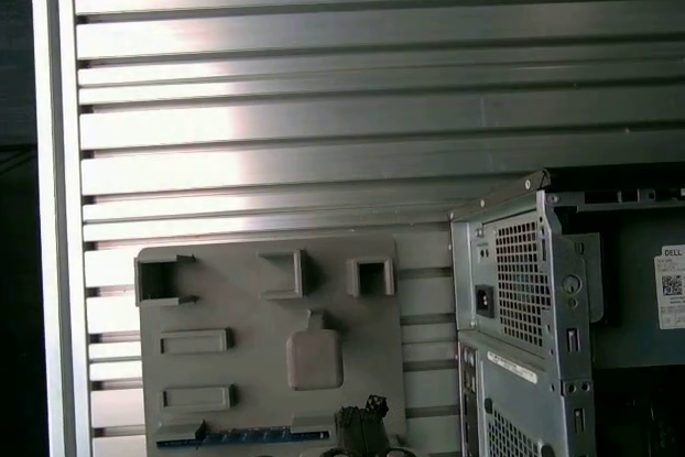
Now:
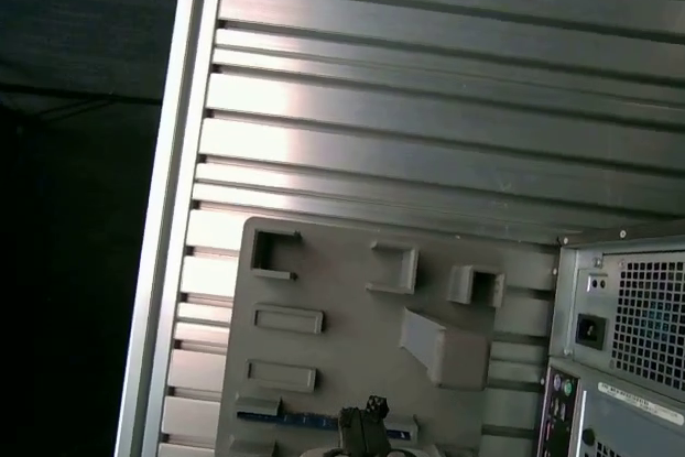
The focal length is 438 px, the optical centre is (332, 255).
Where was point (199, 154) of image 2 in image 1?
[84, 196]
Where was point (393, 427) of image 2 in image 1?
[310, 429]
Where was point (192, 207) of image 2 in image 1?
[85, 249]
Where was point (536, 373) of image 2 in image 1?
[452, 349]
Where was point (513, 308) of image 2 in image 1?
[420, 290]
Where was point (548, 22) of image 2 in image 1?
[403, 4]
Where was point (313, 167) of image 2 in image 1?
[198, 189]
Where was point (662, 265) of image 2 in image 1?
[518, 228]
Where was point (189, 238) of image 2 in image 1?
[88, 280]
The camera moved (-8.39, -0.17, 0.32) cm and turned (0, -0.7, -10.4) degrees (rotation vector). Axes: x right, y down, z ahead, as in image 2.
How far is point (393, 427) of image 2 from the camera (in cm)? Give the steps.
Match in image 1: (310, 429)
Lens distortion: small
Corrected for the turn = (310, 429) rotated by (0, 0.7, 10.4) degrees = (284, 422)
Disparity in x = 284 - 393 = -109 px
Pixels from centre = 284 - 332 = -48 px
Depth = (focal length × move right - pixels from centre × move ahead) / disparity = (438 × (-8.39) - (-48) × 0.32) / (-109) = (-3674.82 - (-15.36)) / (-109) = -3659.46 / (-109) = 33.6 cm
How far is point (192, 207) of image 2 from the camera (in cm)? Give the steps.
Match in image 1: (85, 249)
Lens distortion: small
Corrected for the turn = (85, 249) rotated by (0, 0.7, 10.4) degrees = (97, 205)
Disparity in x = 97 - 192 = -95 px
Pixels from centre = 97 - 332 = -235 px
Depth = (focal length × move right - pixels from centre × move ahead) / disparity = (438 × (-8.39) - (-235) × 0.32) / (-95) = (-3674.82 - (-75.2)) / (-95) = -3599.62 / (-95) = 37.9 cm
